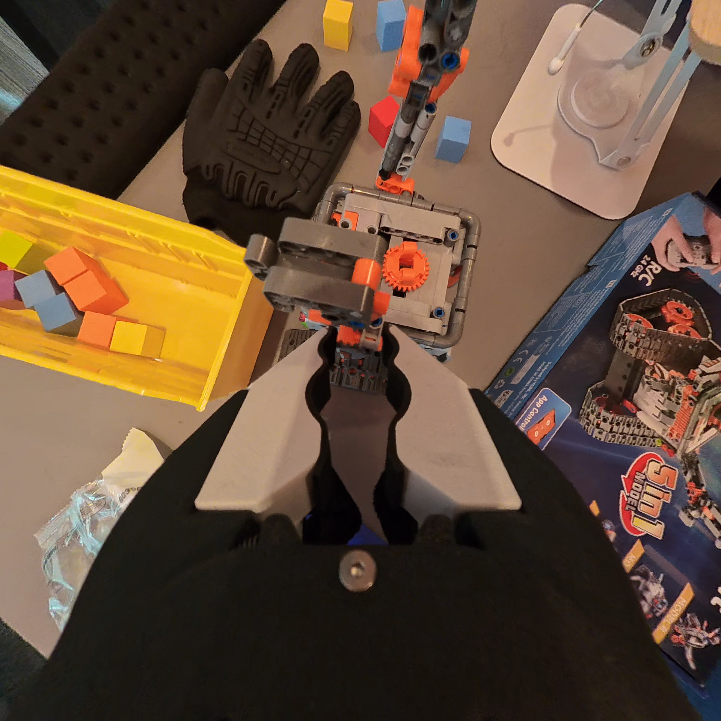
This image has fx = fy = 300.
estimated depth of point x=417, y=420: 8.3 cm
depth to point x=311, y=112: 27.8 cm
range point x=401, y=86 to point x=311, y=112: 20.0 cm
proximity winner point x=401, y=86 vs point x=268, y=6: point x=401, y=86
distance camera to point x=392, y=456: 7.3 cm
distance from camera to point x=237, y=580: 4.8 cm
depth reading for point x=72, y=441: 26.2 cm
